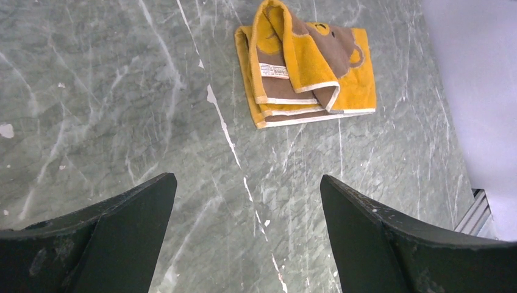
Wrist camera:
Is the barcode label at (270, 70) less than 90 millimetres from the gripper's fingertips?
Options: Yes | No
No

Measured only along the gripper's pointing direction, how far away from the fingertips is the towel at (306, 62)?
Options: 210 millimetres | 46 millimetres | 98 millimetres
210 millimetres

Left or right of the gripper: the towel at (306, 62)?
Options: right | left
right

